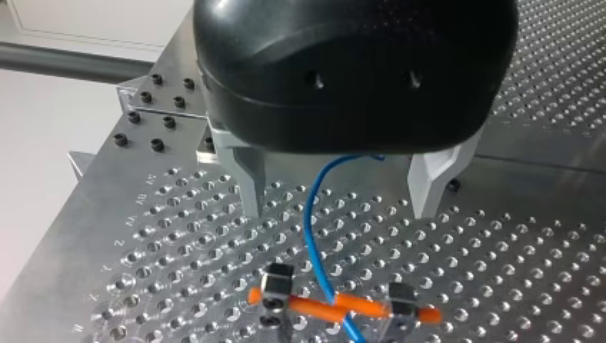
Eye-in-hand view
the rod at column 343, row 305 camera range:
88 millimetres
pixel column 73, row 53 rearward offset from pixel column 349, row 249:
182 millimetres
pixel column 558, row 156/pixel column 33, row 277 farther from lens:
Pixel column 558, row 156
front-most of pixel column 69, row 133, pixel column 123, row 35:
Pixel column 69, row 133
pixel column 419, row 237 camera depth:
318 millimetres
